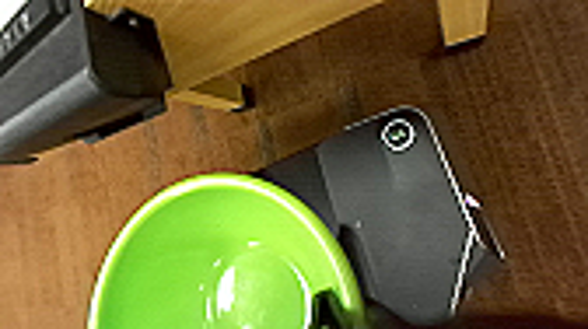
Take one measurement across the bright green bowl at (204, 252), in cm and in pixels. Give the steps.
Physical span ≈ 11.4 cm
Endpoints: (110, 252), (341, 252)
Apparent span = 341 − 110 = 231 px
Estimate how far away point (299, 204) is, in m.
0.159
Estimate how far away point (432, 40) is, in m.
0.790
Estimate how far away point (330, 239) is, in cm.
15.3
